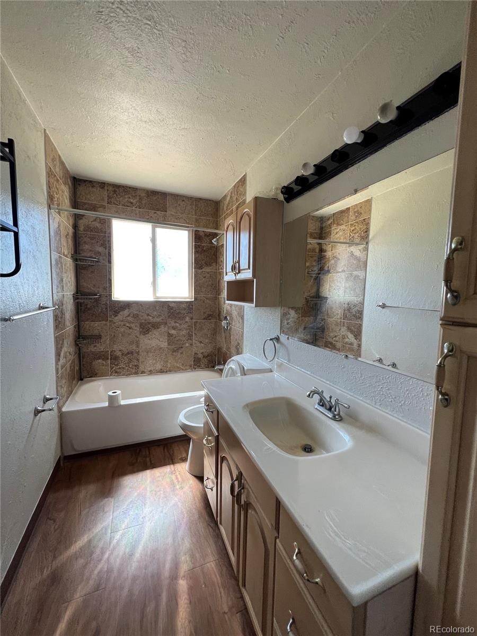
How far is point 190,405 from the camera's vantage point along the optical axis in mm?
2449

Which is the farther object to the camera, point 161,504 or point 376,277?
point 161,504

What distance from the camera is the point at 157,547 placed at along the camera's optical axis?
4.64 ft

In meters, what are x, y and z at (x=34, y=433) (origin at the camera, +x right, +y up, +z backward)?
(-1.26, -0.72, -1.54)

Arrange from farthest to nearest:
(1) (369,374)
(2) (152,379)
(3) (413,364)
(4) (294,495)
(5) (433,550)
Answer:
(2) (152,379) > (1) (369,374) > (3) (413,364) > (4) (294,495) > (5) (433,550)

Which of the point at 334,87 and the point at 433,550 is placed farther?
the point at 334,87

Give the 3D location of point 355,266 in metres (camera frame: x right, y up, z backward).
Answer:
(0.56, 0.24, -1.19)

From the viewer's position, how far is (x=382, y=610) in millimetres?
536

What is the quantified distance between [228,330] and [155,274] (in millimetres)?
1116

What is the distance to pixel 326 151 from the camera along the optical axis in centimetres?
134

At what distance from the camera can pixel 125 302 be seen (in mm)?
2840

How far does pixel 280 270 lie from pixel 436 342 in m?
1.06

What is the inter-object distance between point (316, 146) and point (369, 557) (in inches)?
68.7

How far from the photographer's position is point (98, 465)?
211cm

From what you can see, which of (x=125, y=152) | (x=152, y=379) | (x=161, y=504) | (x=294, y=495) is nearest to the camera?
(x=294, y=495)

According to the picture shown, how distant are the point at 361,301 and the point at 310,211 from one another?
64 cm

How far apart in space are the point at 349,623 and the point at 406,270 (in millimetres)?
1015

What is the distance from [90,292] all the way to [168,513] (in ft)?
7.24

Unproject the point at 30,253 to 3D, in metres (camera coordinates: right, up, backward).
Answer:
(-1.27, 0.40, -1.53)

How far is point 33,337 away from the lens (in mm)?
1542

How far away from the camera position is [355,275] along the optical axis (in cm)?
119

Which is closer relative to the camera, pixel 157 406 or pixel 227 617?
pixel 227 617

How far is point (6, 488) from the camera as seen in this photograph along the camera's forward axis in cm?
122
